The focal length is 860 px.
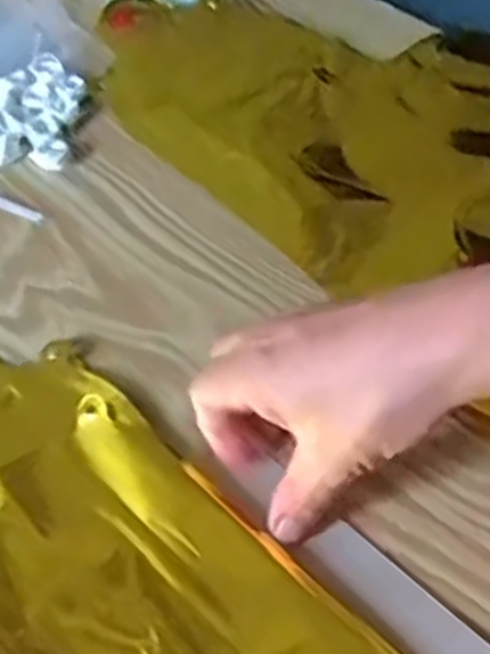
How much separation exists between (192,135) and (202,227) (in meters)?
0.067

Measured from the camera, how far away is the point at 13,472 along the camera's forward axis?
1.242 ft

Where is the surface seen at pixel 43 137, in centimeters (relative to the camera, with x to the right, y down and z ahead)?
(-11.9, -11.0, 51.5)

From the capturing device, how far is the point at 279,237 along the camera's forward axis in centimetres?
46.4

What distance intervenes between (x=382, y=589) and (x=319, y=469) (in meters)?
0.061

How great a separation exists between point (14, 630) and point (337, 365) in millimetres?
168

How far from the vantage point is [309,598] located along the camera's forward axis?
0.339 metres

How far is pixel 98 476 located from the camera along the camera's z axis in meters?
0.378

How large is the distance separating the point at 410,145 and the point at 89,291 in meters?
0.196

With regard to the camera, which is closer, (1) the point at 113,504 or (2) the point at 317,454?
(2) the point at 317,454

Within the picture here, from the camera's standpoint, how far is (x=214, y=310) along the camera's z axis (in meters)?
0.439

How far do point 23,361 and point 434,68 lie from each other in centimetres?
30.0

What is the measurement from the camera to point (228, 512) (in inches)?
14.37

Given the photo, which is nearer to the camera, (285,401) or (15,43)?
(285,401)

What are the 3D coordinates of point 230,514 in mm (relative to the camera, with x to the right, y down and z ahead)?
(-6, 81, 364)

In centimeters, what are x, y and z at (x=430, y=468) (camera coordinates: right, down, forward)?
(8.2, 6.4, 38.0)

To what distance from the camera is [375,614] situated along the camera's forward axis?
0.335 meters

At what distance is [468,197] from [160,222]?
166mm

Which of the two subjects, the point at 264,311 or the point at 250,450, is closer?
the point at 250,450

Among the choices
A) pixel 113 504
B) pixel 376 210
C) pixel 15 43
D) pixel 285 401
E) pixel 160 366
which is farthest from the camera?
pixel 15 43

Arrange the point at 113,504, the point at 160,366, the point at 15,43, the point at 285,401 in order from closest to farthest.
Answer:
the point at 285,401 → the point at 113,504 → the point at 160,366 → the point at 15,43

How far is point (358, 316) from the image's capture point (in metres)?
0.310

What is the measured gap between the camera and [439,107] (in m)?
0.515
